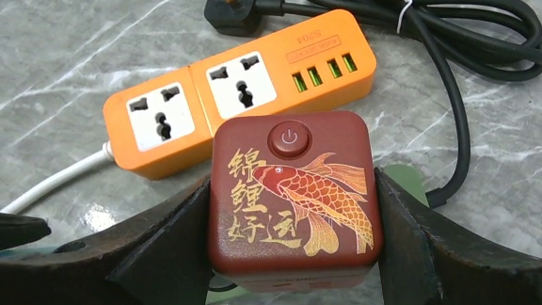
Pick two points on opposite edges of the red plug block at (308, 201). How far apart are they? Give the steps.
True size ≈ 5.3 cm
Endpoints: (211, 207), (376, 197)
Apparent size = √((376 − 211)² + (207 − 197)²) = 165 px
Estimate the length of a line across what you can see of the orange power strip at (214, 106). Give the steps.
True size ≈ 15.9 cm
Endpoints: (111, 146), (370, 47)
Apparent size = √((370 − 111)² + (146 − 47)²) = 277 px
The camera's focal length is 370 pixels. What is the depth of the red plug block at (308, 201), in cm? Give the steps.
Depth = focal length × true size ÷ apparent size = 370 × 5.3 ÷ 165 = 11.9 cm
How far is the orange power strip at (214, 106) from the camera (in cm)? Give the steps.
Depth = focal length × true size ÷ apparent size = 370 × 15.9 ÷ 277 = 21.2 cm
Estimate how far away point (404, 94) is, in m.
0.240
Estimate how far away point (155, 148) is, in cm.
20.7
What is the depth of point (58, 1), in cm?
27.2
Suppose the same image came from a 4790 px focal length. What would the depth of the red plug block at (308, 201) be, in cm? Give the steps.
Depth = focal length × true size ÷ apparent size = 4790 × 5.3 ÷ 165 = 153.9 cm
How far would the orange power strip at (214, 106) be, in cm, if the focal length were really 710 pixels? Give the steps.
Depth = focal length × true size ÷ apparent size = 710 × 15.9 ÷ 277 = 40.8 cm
